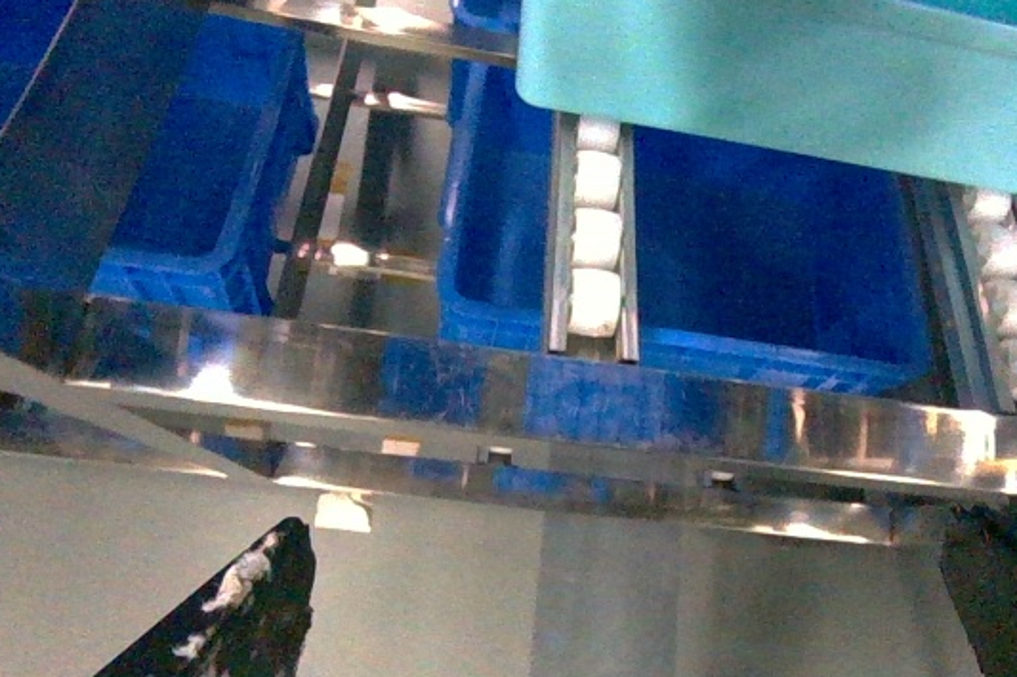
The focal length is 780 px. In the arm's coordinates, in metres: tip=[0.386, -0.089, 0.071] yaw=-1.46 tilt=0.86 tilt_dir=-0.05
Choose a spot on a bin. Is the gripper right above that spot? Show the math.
Bin: at (840, 8)
Where the gripper would land: (457, 606)
Offset right in the image ≈ 0.131 m
Offset up in the image ≈ 0.223 m
Image right, in the arm's axes = (cos(yaw), sin(yaw)) = (cos(-1.46), sin(-1.46)) = (0.111, -0.994)
Image up, in the arm's axes = (-sin(yaw), cos(yaw)) = (0.994, 0.111)
Move = offset right × image right + offset up × image up = 0.131 × (0.111, -0.994) + 0.223 × (0.994, 0.111) = (0.236, -0.105) m
Target = tip + move = (0.386, -0.089) + (0.236, -0.105) = (0.622, -0.194) m
Length of the move = √(0.236² + (-0.105)²) = 0.258 m
Lined up (within 0.02 m)? 0.258 ≥ 0.02, so no
